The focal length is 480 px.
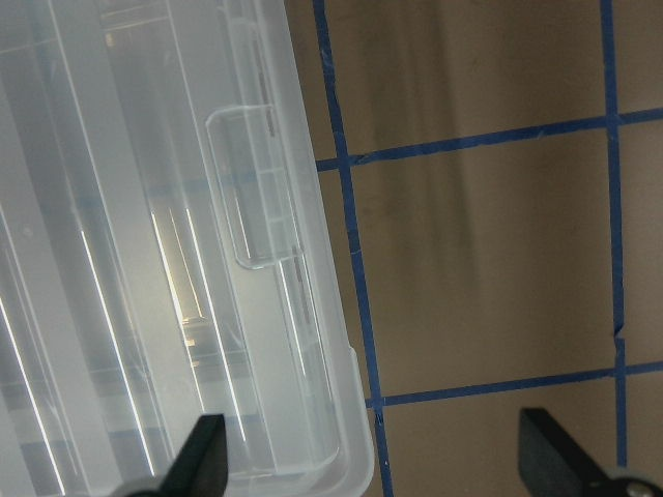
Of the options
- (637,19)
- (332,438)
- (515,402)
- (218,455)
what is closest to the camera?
(218,455)

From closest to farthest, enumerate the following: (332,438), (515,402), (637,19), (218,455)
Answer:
(218,455)
(332,438)
(637,19)
(515,402)

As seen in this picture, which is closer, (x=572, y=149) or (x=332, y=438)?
(x=332, y=438)

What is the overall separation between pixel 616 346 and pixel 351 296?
0.257 metres

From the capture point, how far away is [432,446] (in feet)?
1.587

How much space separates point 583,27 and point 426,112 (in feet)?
0.481

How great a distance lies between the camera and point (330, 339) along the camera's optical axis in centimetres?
28.2

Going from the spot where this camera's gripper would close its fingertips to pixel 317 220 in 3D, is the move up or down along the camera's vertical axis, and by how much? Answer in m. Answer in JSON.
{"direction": "up", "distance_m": 0.073}

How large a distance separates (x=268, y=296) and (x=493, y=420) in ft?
0.896

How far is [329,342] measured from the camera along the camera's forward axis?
28.4 centimetres

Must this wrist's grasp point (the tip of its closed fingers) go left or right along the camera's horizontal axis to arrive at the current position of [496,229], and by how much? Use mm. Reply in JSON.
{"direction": "right", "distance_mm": 136}

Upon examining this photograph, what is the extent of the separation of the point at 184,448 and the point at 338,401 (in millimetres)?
177

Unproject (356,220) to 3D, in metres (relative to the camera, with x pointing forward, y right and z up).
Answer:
(0.440, 0.021, 0.026)

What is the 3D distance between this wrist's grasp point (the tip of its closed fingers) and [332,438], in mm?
172

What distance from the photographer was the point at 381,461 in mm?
488

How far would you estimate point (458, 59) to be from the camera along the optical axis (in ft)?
1.346

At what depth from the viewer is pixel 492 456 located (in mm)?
484

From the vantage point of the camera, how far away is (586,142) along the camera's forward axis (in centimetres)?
42.1

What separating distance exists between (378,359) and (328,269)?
22.6 cm

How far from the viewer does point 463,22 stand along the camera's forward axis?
0.404m

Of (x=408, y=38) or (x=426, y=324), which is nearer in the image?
(x=408, y=38)

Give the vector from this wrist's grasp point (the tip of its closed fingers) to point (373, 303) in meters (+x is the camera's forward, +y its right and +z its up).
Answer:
(0.296, 0.026, 0.005)

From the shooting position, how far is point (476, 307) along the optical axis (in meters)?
0.453

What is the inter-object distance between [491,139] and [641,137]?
13.0 centimetres

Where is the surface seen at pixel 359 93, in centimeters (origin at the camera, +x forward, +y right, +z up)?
(41.8, 2.3, 13.4)

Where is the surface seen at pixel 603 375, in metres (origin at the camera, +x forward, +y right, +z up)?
(0.464, 0.261, -0.123)

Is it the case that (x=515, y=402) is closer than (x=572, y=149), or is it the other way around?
(x=572, y=149)
